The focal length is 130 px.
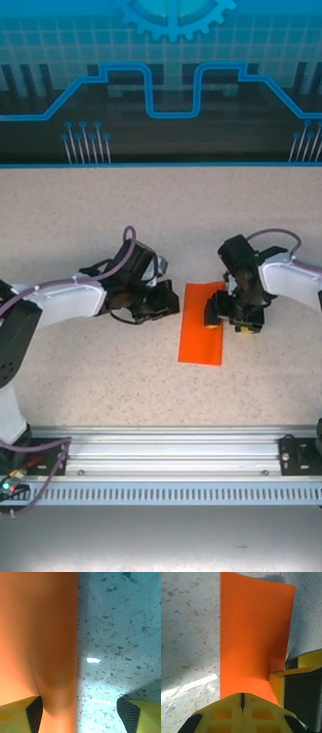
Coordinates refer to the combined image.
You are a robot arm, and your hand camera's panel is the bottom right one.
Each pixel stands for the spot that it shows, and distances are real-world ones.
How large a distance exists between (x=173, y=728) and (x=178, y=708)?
0.02 metres

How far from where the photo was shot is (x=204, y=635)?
4.31 inches

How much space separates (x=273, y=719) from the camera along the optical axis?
0.06 metres

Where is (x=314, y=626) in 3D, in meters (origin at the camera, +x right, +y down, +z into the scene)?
(0.143, -0.050, 0.253)

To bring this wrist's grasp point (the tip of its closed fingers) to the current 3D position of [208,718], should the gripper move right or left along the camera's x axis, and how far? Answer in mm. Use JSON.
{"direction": "left", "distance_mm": 16}

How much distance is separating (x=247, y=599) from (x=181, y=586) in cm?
6.3

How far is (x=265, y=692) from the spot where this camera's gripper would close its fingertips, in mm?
95

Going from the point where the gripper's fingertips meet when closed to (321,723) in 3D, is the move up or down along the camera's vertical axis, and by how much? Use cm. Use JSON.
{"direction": "down", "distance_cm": 3.0}

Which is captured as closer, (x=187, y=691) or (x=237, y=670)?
(x=187, y=691)

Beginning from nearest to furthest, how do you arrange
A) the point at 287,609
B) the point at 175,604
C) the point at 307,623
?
the point at 175,604 → the point at 287,609 → the point at 307,623

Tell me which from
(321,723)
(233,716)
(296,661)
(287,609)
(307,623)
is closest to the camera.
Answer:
(233,716)

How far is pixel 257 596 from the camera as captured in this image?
138mm

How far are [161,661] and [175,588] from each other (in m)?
0.05

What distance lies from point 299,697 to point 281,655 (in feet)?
0.25

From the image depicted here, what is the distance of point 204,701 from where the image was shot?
0.405 feet

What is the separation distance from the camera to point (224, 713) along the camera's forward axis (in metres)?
0.07

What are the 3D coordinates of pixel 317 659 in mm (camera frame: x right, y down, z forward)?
(109, 10, 187)

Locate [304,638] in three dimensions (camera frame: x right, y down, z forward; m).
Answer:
(0.113, -0.026, 0.234)

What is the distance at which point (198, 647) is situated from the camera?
10.9cm

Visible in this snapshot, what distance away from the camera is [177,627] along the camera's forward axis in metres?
0.10

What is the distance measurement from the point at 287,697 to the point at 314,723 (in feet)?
0.10

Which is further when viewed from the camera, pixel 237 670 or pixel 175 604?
pixel 237 670

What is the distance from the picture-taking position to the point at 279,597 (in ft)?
0.52

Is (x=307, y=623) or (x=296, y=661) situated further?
(x=307, y=623)

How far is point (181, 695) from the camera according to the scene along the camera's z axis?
0.11 m

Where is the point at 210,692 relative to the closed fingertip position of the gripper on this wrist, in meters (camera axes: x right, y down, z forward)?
(-0.031, 0.004, 0.032)

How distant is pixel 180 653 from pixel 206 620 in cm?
3.4
